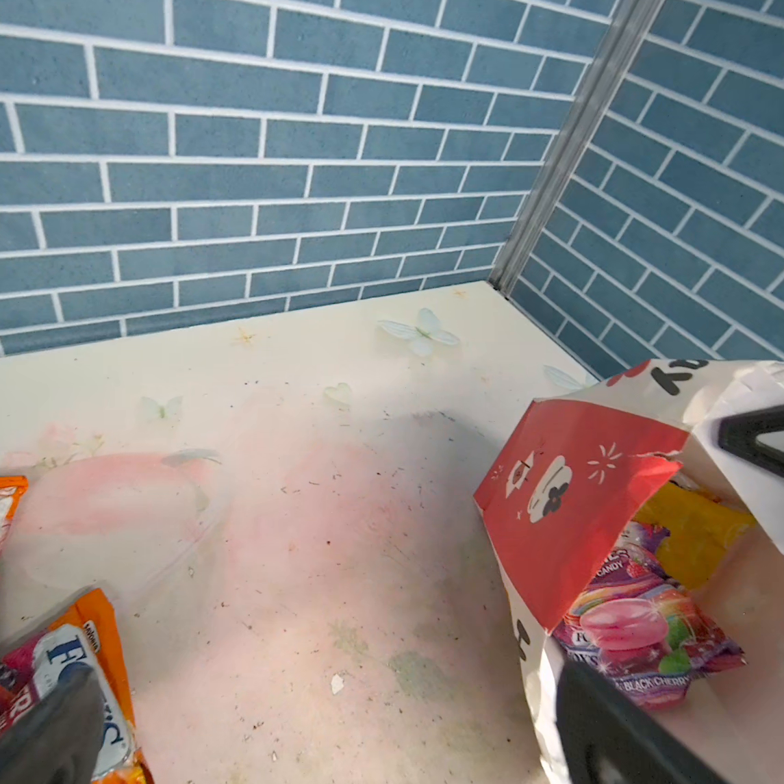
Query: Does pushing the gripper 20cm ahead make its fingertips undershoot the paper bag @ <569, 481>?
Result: no
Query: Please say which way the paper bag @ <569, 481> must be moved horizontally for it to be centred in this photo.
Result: left
